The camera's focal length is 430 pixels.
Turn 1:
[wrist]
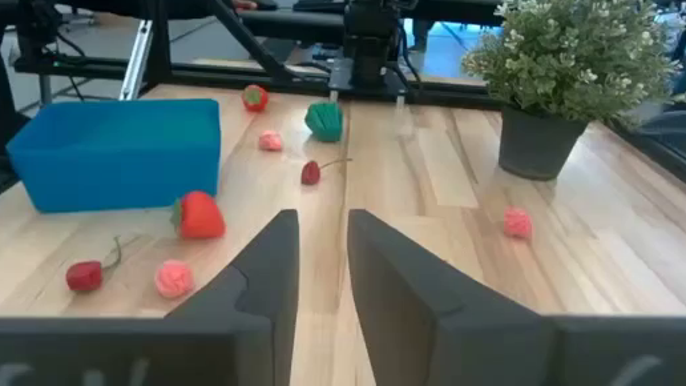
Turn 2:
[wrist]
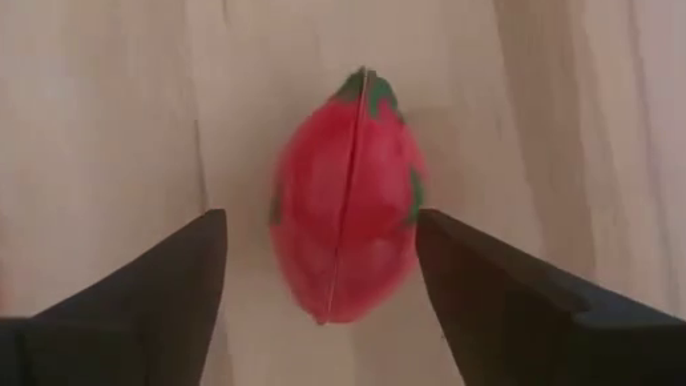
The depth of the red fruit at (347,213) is 116 millimeters.
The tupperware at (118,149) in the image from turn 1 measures 175 millimeters across.
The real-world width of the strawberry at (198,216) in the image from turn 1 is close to 37 millimeters.
